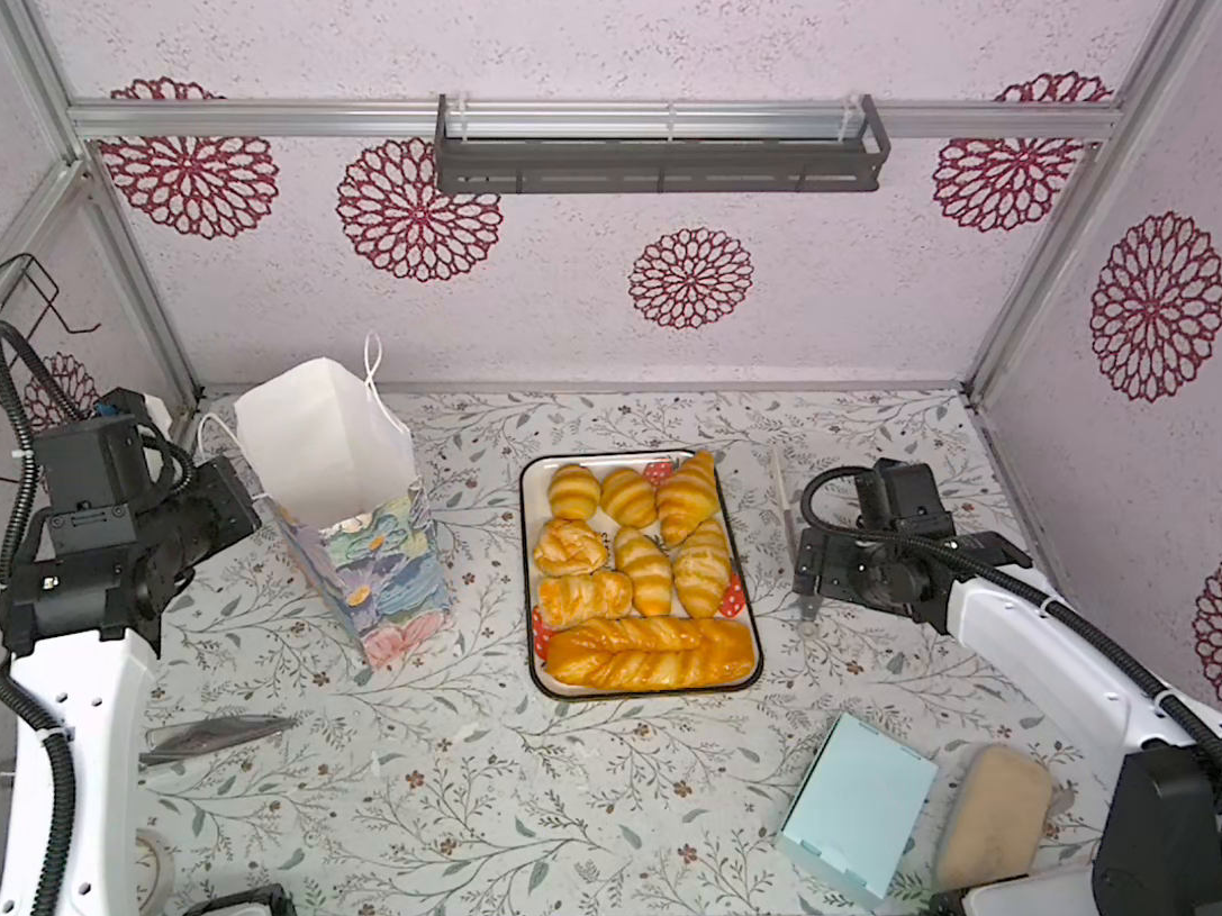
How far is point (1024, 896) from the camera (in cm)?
59.4
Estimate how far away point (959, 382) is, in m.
1.282
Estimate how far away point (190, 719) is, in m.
0.924
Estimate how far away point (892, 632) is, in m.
0.987
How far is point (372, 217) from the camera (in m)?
1.066
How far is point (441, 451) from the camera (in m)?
1.173
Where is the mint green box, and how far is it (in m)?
(860, 790), 0.837 m
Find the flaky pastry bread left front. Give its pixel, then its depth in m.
(568, 597), 0.960 m
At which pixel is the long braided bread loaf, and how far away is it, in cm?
(603, 653), 92.6 cm
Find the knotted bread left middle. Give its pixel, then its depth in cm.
(562, 546), 101.3 cm
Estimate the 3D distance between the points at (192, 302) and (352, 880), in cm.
78.0
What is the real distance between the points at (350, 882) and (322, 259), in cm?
75.2
